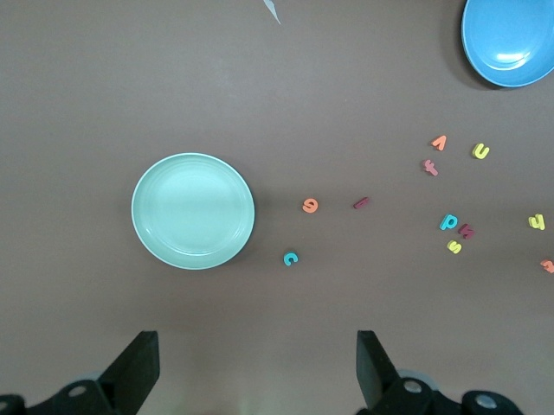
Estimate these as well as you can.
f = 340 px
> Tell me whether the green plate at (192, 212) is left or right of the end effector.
For the green plate at (192, 212), it's left.
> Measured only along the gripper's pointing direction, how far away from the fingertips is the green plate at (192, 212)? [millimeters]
That'd be 410 millimeters.
